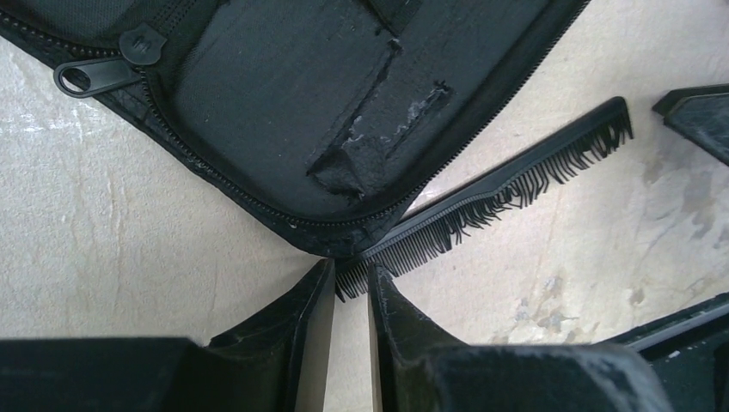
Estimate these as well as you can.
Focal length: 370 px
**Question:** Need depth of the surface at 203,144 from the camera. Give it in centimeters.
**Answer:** 11.9 centimeters

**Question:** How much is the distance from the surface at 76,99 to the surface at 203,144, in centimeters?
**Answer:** 4.0 centimeters

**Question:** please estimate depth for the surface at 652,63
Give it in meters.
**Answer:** 0.189 meters

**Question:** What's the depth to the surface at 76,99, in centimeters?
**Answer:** 11.4 centimeters

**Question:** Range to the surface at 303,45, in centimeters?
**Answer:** 12.2 centimeters

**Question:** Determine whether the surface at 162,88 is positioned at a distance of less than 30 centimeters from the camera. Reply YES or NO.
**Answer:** YES

